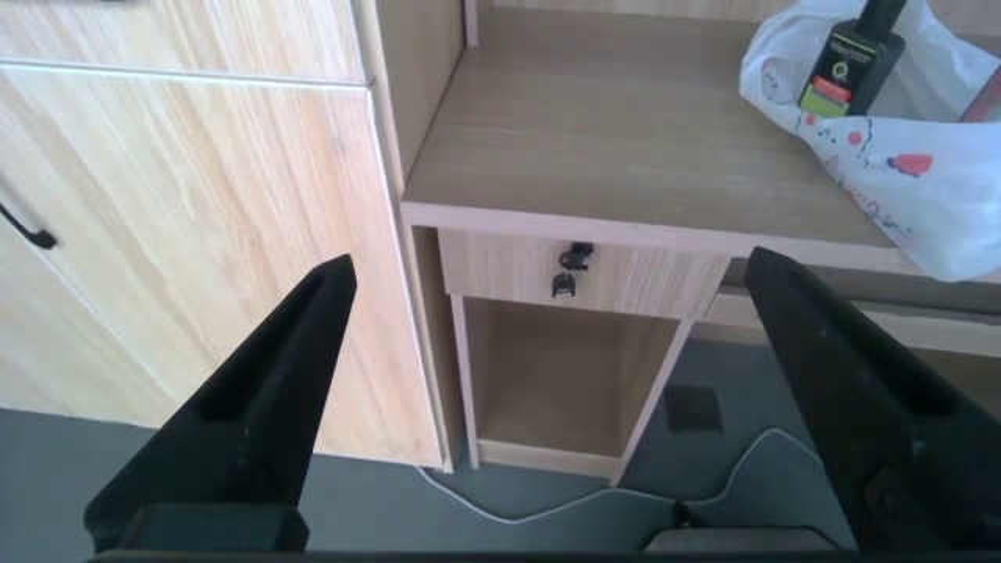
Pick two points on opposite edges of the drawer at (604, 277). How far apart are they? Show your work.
True size ≈ 28.9 cm
Endpoints: (443, 263), (717, 288)
Size in the image = √((717 − 443)² + (288 − 263)²) = 275 px
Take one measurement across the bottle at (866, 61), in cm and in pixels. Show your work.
True size ≈ 6.7 cm
Endpoints: (826, 41), (889, 72)
Size in the image = √((889 − 826)² + (72 − 41)²) = 70 px
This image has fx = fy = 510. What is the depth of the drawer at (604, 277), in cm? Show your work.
Distance from the camera = focal length × true size / size in the image = 510 × 28.9 / 275 = 53.6 cm
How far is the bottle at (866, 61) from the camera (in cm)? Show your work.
Distance from the camera = focal length × true size / size in the image = 510 × 6.7 / 70 = 48.8 cm
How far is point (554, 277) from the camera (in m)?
0.52
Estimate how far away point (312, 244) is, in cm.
53.8
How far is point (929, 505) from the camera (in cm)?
7.3
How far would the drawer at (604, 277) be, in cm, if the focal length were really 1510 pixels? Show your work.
Distance from the camera = focal length × true size / size in the image = 1510 × 28.9 / 275 = 158.7 cm
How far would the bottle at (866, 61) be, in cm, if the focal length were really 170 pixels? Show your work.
Distance from the camera = focal length × true size / size in the image = 170 × 6.7 / 70 = 16.3 cm
